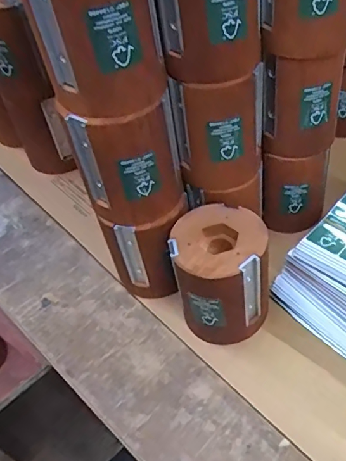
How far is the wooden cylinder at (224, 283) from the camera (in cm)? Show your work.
Endpoints: (219, 204), (220, 345)
Actual span ≈ 12.3 cm
Span in pixels = √((220 − 219)² + (345 − 204)²) = 141 px
Focal length ≈ 470 px
Distance = focal length × actual span ÷ span in pixels = 470 × 12.3 ÷ 141 = 41.0 cm
